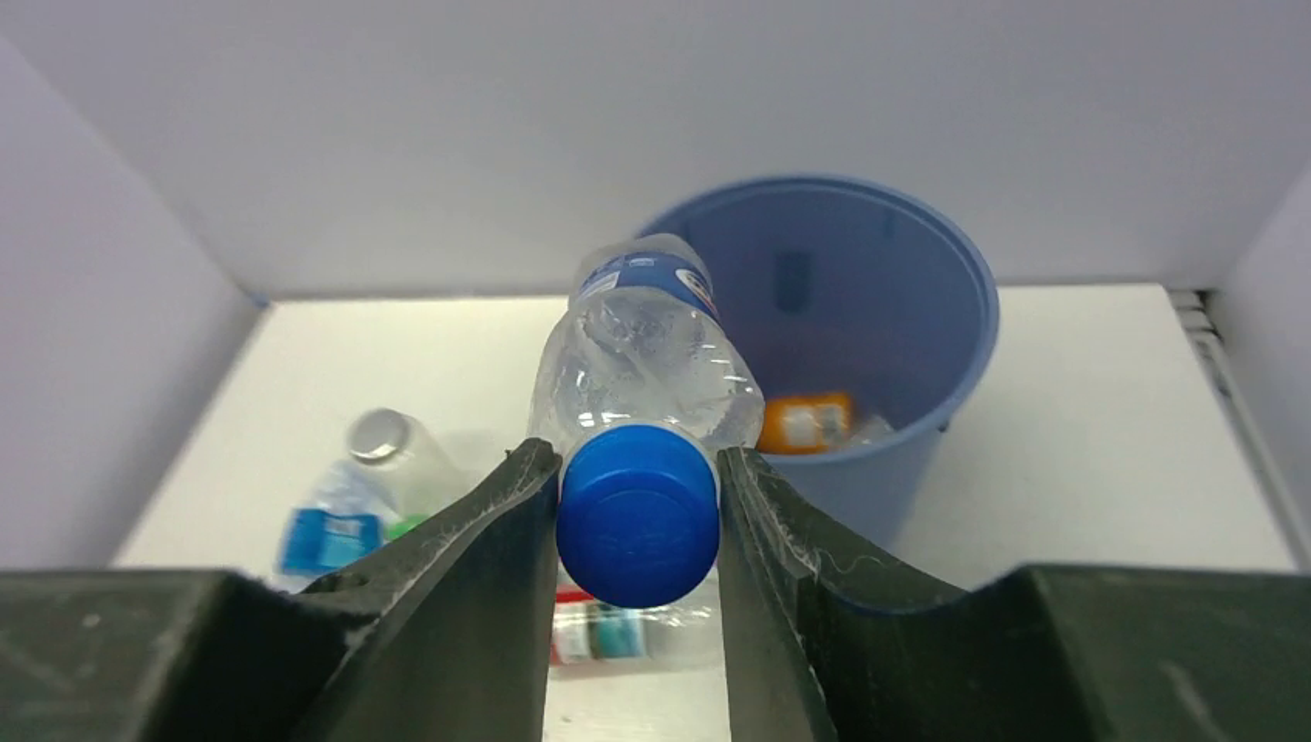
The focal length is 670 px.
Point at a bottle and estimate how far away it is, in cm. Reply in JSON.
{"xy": [398, 455], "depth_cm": 58.9}
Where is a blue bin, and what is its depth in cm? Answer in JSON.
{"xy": [849, 274], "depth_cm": 52.3}
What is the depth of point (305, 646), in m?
0.043
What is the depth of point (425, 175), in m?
0.734
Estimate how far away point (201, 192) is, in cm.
79.6
